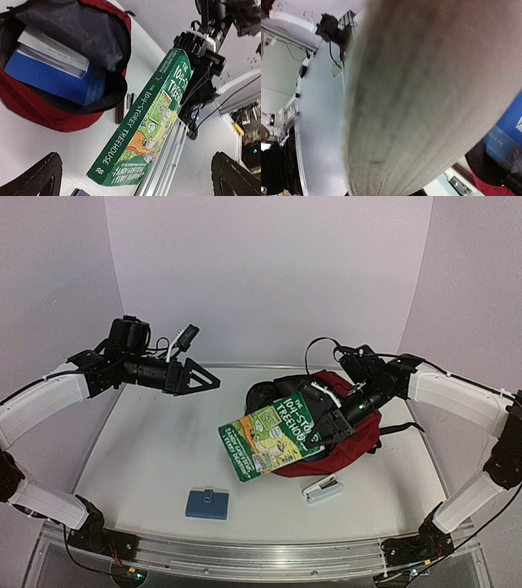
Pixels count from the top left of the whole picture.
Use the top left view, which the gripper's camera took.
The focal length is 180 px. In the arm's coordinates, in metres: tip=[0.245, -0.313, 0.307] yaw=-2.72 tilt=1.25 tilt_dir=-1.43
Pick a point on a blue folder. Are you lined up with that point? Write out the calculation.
Blue folder: at (50, 77)
Where the gripper would land, going straight down: (42, 177)
Offset right in the picture ≈ -0.041 m, after correcting for the viewing angle (in raw pixels, the point is right of the landing spot)
Offset up in the picture ≈ 0.208 m
Picture right, in the arm's axes = (cos(yaw), sin(yaw)) = (cos(-2.72), sin(-2.72)) = (-0.912, -0.409)
Picture up, in the arm's axes = (-sin(yaw), cos(yaw)) = (0.409, -0.912)
Move = offset right * picture right + offset up * picture up = -0.041 * (-0.912, -0.409) + 0.208 * (0.409, -0.912) = (0.122, -0.173) m
Target = tip + move = (0.245, -0.313) + (0.122, -0.173) = (0.367, -0.486) m
Distance to move = sqrt(0.122^2 + (-0.173)^2) = 0.212 m
Lined up (within 0.02 m)? 0.212 >= 0.02, so no
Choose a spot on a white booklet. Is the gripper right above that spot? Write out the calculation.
White booklet: at (54, 48)
Where the gripper would land, going straight down: (42, 177)
Offset right in the picture ≈ -0.061 m, after correcting for the viewing angle (in raw pixels, the point is right of the landing spot)
Offset up in the picture ≈ 0.258 m
Picture right, in the arm's axes = (cos(yaw), sin(yaw)) = (cos(-2.72), sin(-2.72)) = (-0.912, -0.409)
Picture up, in the arm's axes = (-sin(yaw), cos(yaw)) = (0.409, -0.912)
Move = offset right * picture right + offset up * picture up = -0.061 * (-0.912, -0.409) + 0.258 * (0.409, -0.912) = (0.161, -0.210) m
Target = tip + move = (0.245, -0.313) + (0.161, -0.210) = (0.406, -0.523) m
Distance to move = sqrt(0.161^2 + (-0.210)^2) = 0.265 m
Lined up (within 0.02 m)? 0.265 >= 0.02, so no
